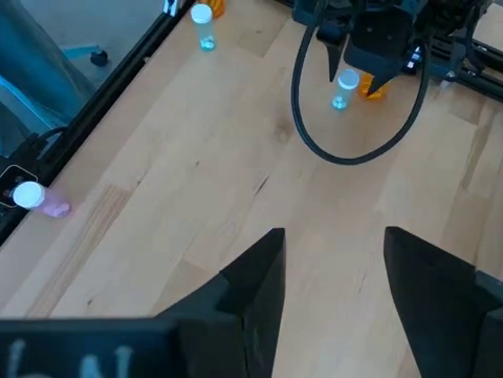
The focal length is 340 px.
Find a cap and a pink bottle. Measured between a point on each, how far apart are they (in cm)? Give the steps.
Cap: pixel (348, 79), depth ≈ 43.1 cm
Pink bottle: pixel (36, 197), depth ≈ 34.9 cm
Gap across the image ≈ 36.8 cm
Depth gap = 43.1 - 34.9 = 8.2 cm
Straight-line distance = √(gap across the image² + depth gap²) = √(36.8² + 8.2²) = 37.7 cm
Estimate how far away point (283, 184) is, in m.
0.443
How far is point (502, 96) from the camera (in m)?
0.508
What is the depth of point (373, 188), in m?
0.453
